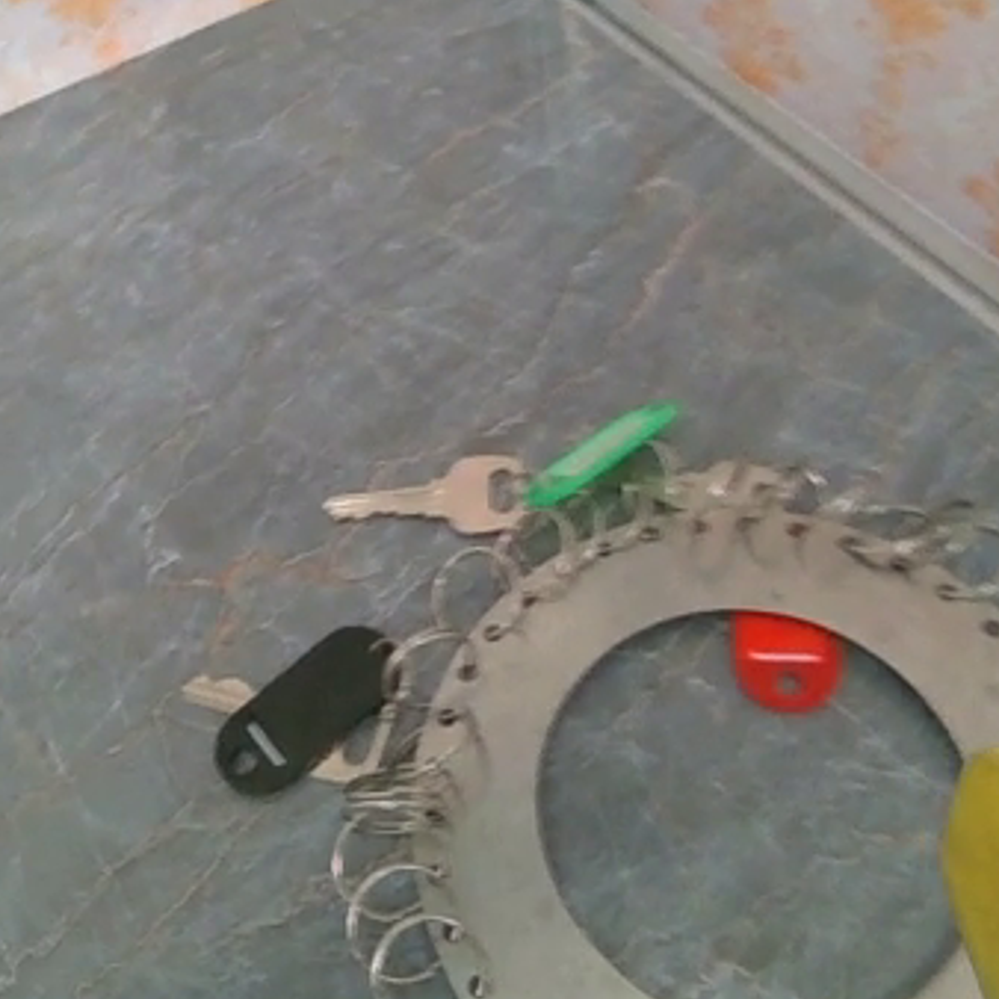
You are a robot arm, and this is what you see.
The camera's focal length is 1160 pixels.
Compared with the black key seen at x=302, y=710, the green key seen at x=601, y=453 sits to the right in the photo.
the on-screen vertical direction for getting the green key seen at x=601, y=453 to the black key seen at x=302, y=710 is down
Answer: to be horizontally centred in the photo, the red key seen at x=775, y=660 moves left.
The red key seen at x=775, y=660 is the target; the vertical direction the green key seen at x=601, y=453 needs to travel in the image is down.
